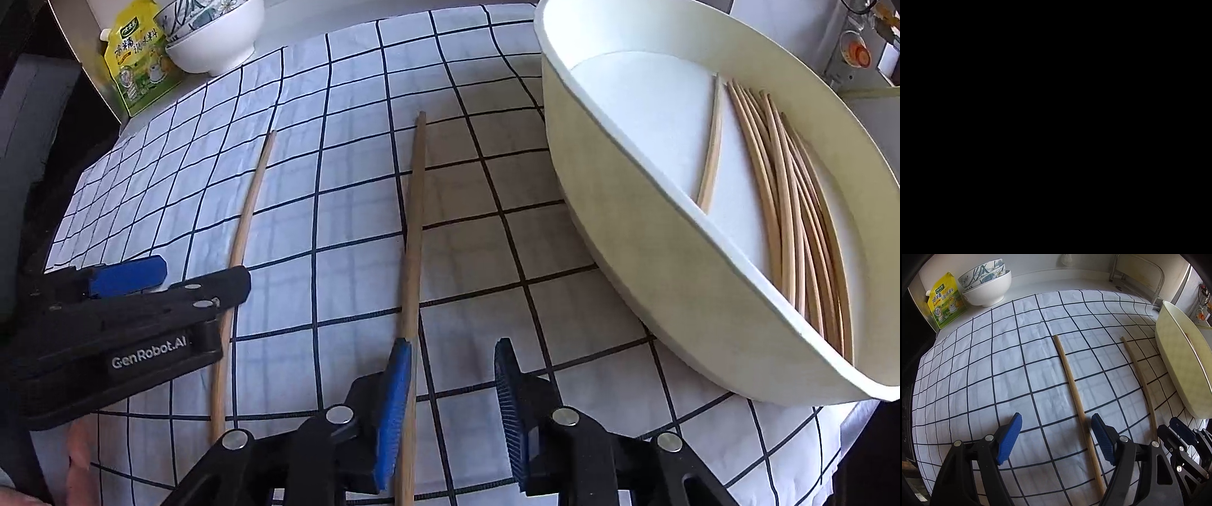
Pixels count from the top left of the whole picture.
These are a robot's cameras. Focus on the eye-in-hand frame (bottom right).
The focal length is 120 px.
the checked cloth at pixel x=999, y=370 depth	15 cm
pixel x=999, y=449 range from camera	7 cm
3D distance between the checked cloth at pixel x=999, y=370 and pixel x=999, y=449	11 cm
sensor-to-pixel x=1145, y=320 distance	20 cm
